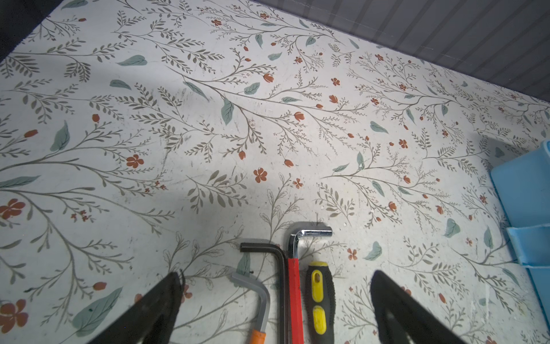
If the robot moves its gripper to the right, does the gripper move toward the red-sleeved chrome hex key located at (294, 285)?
Yes.

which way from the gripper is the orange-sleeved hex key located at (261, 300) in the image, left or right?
Left.

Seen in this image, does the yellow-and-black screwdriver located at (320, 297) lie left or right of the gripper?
Right.

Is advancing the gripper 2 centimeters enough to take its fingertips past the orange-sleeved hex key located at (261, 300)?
No.

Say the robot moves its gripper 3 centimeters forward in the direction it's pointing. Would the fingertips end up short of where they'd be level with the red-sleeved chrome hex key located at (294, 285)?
Yes.

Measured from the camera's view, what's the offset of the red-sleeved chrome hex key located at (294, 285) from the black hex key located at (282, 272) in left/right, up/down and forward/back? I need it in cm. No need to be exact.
Right by 1 centimeter, down by 1 centimeter, back by 1 centimeter.

